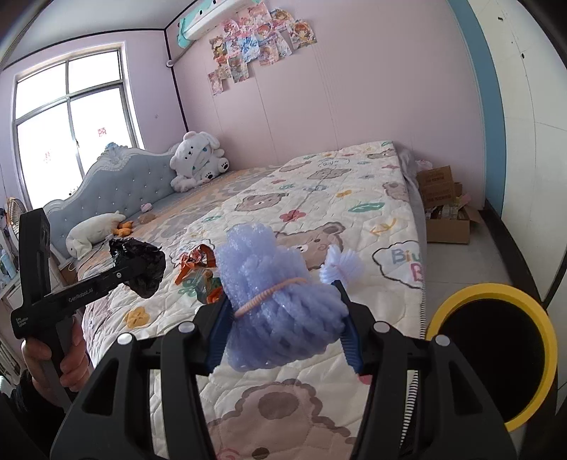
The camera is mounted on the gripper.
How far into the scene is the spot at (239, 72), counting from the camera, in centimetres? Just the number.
165
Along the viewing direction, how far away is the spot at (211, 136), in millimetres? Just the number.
2035
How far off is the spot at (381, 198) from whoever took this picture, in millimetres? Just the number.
623
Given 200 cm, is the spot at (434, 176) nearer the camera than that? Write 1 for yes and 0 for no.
1
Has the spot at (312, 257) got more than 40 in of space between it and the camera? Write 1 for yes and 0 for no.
0
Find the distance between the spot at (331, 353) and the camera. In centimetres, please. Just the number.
24
